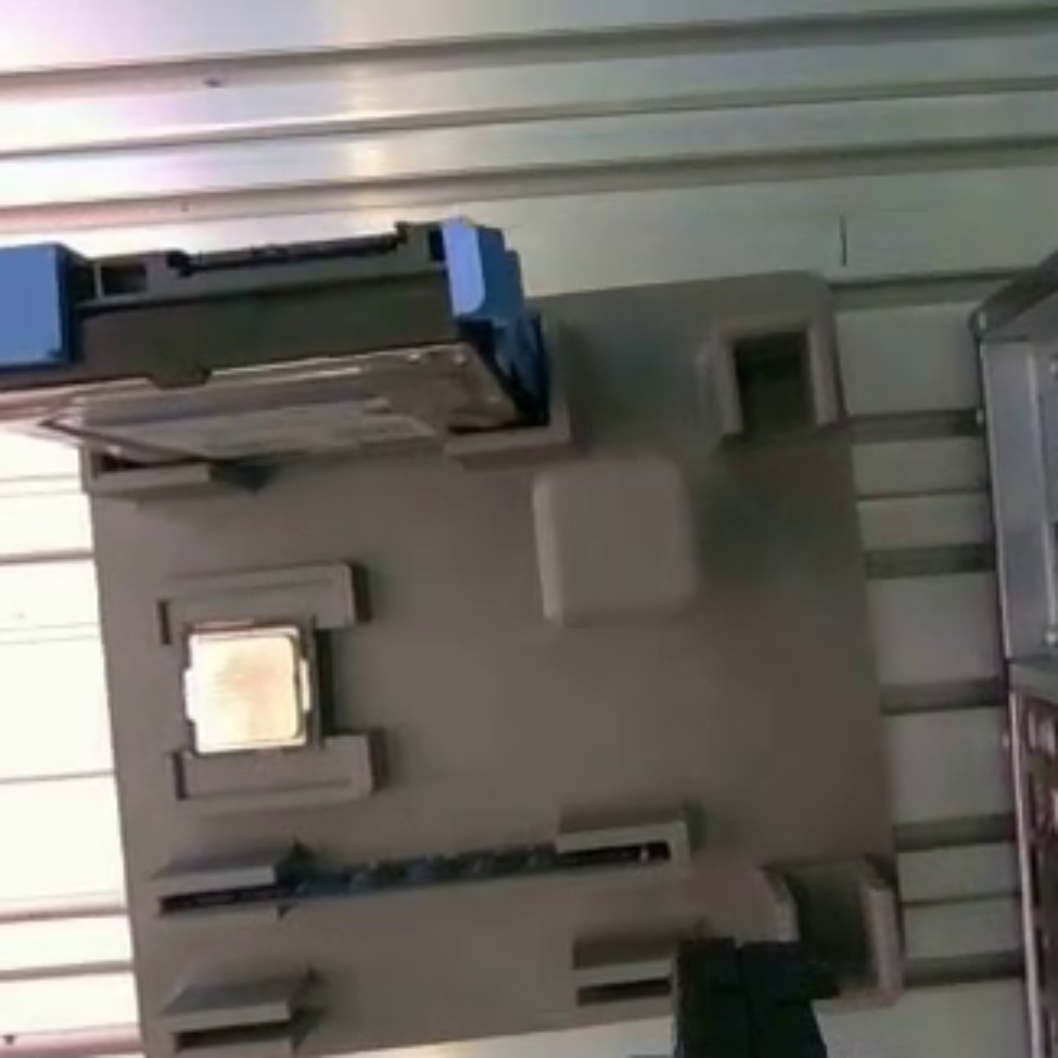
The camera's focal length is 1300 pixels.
First claim: the disk is not nearer the camera than the small square silver processor chip seen at (x=242, y=688). Second claim: the small square silver processor chip seen at (x=242, y=688) is not nearer the camera than the disk. Which is accurate, the first claim or the second claim?
the second claim
If this photo were rotated 90 degrees clockwise, would the disk end up nearer the top or bottom?
top
First claim: the disk is not nearer the camera than the small square silver processor chip seen at (x=242, y=688). Second claim: the small square silver processor chip seen at (x=242, y=688) is not nearer the camera than the disk. Which is mistaken, the second claim or the first claim?
the first claim
